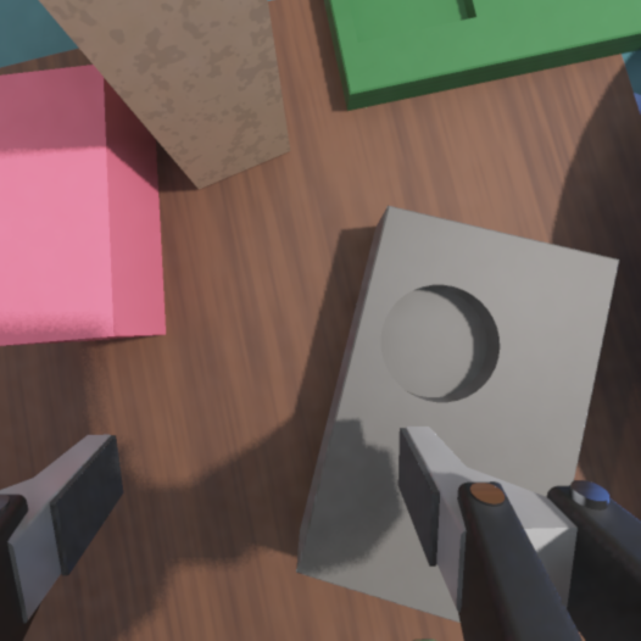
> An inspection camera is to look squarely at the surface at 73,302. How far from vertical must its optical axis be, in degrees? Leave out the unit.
0
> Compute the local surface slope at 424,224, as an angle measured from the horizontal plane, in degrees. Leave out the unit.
0
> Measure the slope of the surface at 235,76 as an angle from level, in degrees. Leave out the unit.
90
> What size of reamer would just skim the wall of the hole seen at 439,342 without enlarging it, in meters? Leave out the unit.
0.03
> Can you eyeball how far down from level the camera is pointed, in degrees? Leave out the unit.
89
